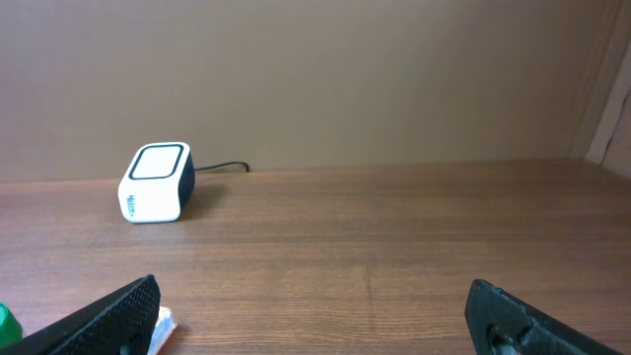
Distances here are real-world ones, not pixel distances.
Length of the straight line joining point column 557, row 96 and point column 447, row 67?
About 0.216 m
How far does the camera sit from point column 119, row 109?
About 0.585 m
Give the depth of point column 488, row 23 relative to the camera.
About 0.523 m
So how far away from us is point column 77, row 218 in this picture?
About 0.503 m
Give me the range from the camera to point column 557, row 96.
About 0.575 m
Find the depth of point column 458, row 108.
About 0.586 m
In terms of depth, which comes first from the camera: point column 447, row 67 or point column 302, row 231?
Point column 302, row 231
